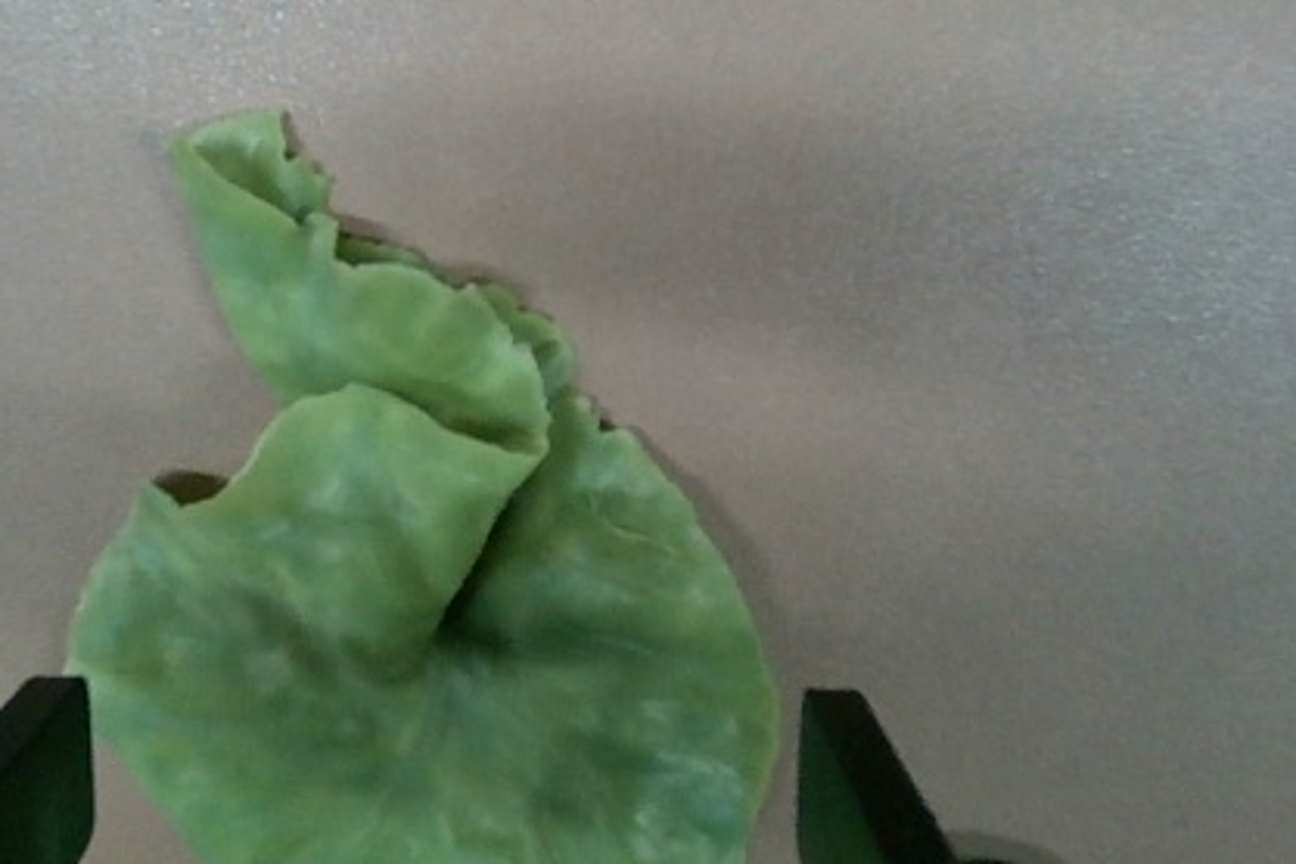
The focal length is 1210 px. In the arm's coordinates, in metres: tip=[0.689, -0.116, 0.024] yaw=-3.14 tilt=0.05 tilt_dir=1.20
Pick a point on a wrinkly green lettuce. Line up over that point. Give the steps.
Wrinkly green lettuce: pixel (433, 679)
Going straight down, the gripper lands at: (459, 669)
Gap right in the picture: about -0.004 m
Gap up in the picture: about -0.001 m
Picture right, in the arm's axes = (cos(yaw), sin(yaw)) = (cos(-3.14), sin(-3.14)) = (-1.000, -0.002)
Picture up, in the arm's axes = (-sin(yaw), cos(yaw)) = (0.002, -1.000)
Move = gap right * picture right + gap up * picture up = -0.004 * (-1.000, -0.002) + (-0.001) * (0.002, -1.000) = (0.004, 0.001) m
Target = tip + move = (0.689, -0.116) + (0.004, 0.001) = (0.693, -0.115) m
Distance to move = sqrt(0.004^2 + 0.001^2) = 0.004 m
Lined up before moving (within 0.02 m)? 0.004 < 0.02, so yes
